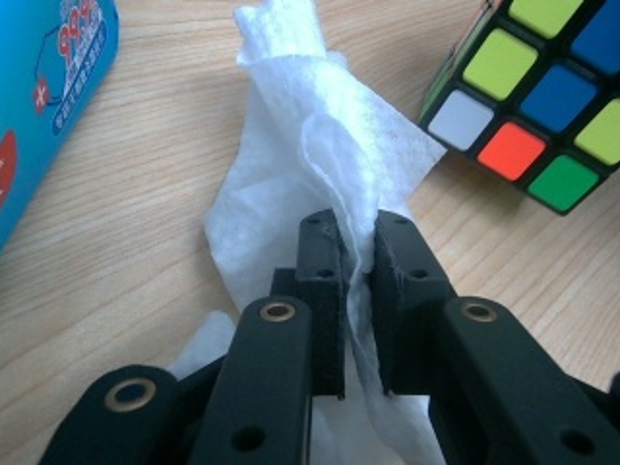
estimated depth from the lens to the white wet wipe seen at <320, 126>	3.4 in
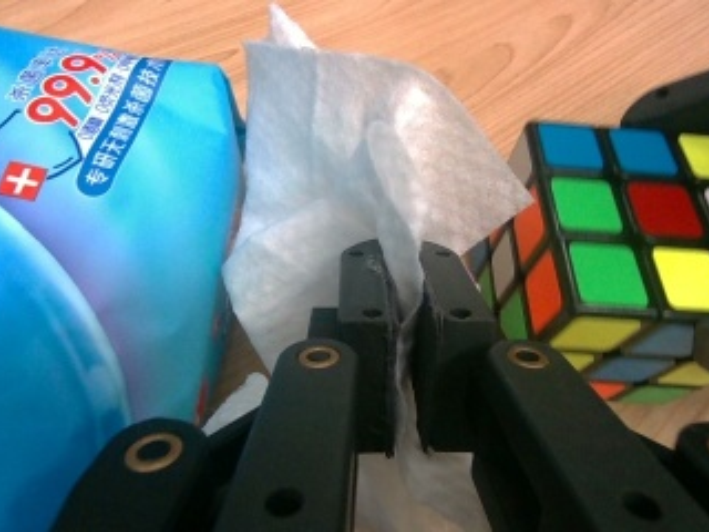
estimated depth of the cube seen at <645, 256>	4.1 in
